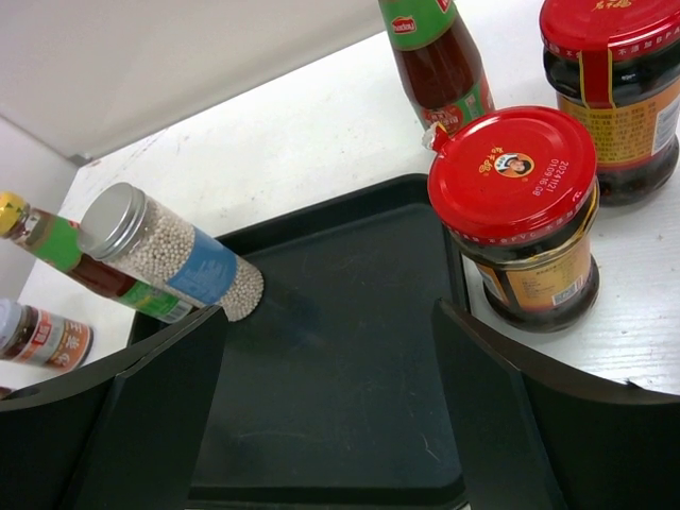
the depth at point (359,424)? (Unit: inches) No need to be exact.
11 inches.

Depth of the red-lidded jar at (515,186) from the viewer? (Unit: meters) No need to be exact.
Depth: 0.16 meters.

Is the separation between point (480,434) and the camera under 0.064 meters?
No

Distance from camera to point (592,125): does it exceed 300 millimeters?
No

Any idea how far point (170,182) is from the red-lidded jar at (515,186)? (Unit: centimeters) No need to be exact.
Roughly 52 centimeters.

